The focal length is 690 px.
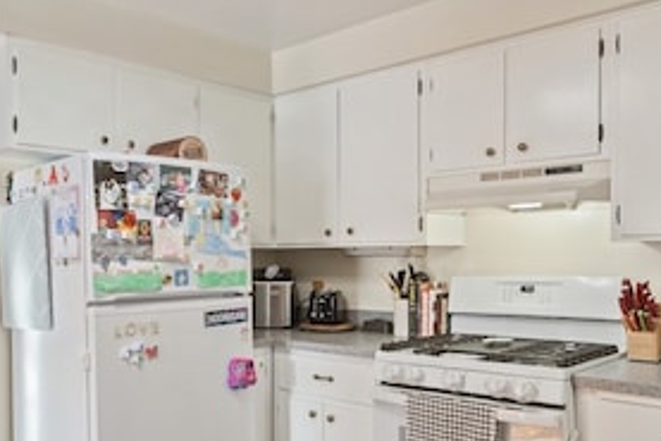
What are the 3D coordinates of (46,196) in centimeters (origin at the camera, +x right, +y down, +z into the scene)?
(-110, -9, 260)

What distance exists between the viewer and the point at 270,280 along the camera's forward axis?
3.63 m

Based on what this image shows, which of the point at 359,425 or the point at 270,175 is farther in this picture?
the point at 270,175

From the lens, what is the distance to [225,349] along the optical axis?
2.82 m

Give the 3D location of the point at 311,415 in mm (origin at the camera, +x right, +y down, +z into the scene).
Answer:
(-94, 879, 3037)

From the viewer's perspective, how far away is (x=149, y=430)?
2514 millimetres

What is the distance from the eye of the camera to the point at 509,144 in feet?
9.45

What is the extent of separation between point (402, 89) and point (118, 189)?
140 centimetres

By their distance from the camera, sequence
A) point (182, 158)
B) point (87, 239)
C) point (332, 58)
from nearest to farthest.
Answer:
point (87, 239) → point (182, 158) → point (332, 58)

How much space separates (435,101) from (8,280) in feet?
6.45

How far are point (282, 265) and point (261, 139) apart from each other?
786mm

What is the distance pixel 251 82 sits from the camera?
363 cm

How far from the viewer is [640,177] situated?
2565 millimetres

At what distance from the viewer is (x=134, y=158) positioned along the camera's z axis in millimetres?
2558

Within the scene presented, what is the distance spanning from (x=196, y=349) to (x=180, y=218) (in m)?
0.53

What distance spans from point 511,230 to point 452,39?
86 centimetres

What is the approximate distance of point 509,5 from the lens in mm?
2876

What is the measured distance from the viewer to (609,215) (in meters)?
2.77

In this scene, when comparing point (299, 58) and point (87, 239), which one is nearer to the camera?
point (87, 239)

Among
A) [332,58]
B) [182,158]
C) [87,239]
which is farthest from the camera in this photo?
[332,58]

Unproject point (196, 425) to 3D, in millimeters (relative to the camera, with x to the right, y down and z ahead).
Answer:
(-540, 822, 2673)

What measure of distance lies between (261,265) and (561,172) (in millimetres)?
1913
